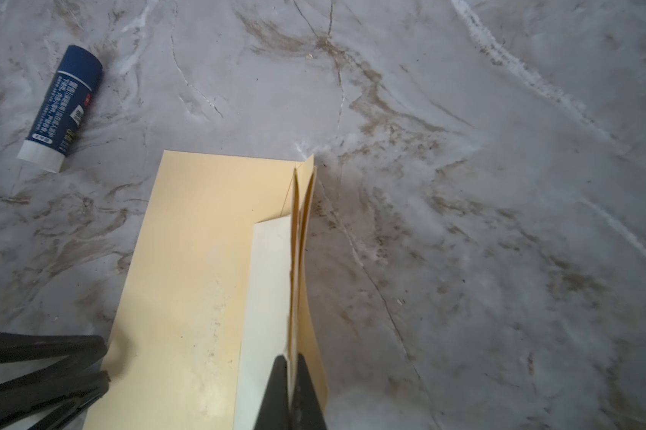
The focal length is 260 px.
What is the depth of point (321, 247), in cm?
15.6
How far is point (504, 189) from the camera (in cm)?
14.3
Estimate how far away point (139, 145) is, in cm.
20.4
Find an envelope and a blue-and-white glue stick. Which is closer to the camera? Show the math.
Envelope: at (181, 337), depth ≈ 15.9 cm
Blue-and-white glue stick: at (77, 77), depth ≈ 21.0 cm
Compare the depths: 15.9 < 21.0
Closer to the camera: envelope
